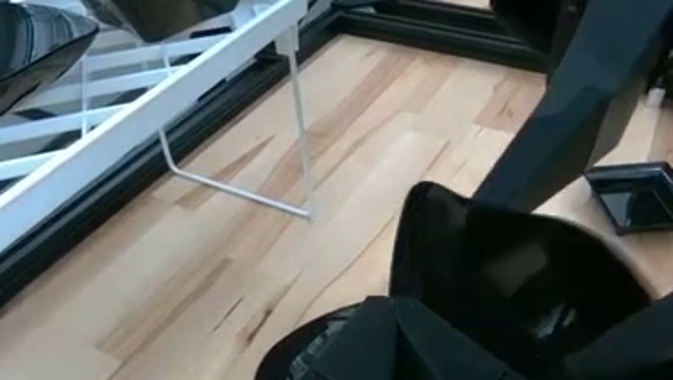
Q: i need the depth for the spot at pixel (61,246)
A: Approx. 37.8 cm
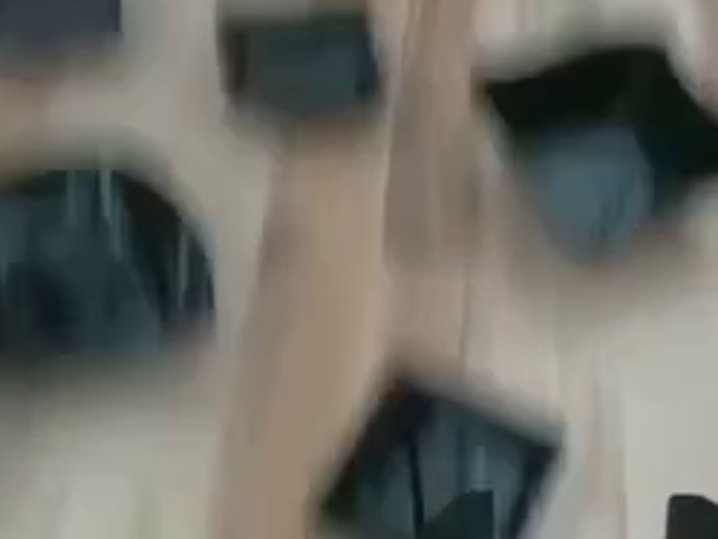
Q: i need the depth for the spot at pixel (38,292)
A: Approx. 32.4 cm
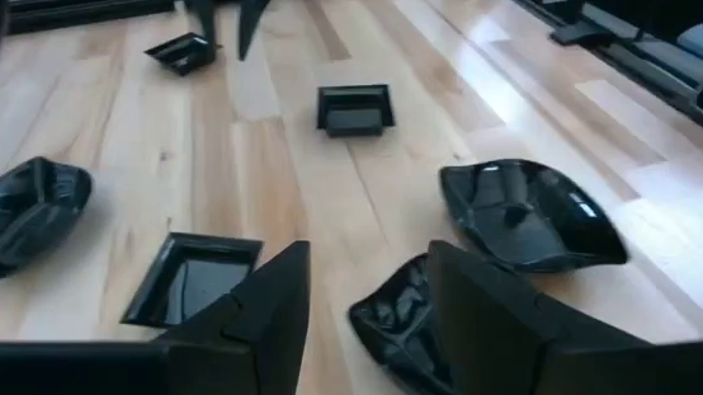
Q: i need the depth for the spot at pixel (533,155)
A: Approx. 31.7 cm
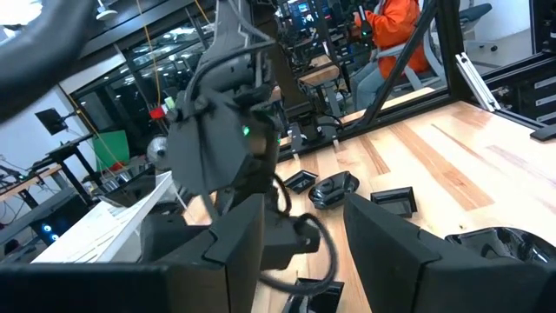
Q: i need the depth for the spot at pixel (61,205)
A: Approx. 294.8 cm
